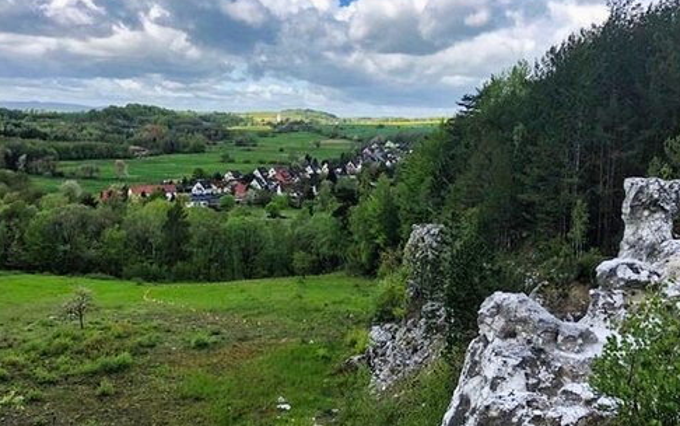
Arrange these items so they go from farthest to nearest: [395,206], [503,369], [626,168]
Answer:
[395,206] > [626,168] > [503,369]

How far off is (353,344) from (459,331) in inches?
648

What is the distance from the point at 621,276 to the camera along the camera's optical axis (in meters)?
17.4

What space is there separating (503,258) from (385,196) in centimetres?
3337

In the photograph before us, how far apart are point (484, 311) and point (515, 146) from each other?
32.5 meters

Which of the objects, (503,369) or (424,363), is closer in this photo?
(503,369)

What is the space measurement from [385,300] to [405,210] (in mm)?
21732

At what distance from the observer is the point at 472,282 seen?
29.5m

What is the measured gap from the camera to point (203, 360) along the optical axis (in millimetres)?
42555

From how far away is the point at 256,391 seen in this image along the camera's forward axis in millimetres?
36419

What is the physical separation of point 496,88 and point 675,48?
90.9 ft

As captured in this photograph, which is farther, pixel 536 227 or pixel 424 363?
pixel 536 227

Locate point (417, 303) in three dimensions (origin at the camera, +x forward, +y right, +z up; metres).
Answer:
(39.91, 5.14, -5.95)

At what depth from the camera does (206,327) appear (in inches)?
2016

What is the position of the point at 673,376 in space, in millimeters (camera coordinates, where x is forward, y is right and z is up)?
(8486, 4767, -2330)

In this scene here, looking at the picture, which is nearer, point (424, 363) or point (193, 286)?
point (424, 363)

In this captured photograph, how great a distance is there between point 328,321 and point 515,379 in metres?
40.0

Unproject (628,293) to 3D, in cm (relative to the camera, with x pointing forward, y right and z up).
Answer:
(1693, 823, -229)

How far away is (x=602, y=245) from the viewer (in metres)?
40.4

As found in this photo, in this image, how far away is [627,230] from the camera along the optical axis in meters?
26.4

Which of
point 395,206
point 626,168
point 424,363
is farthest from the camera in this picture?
point 395,206

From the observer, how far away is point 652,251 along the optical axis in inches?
923

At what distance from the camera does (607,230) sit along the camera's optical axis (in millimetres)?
40647
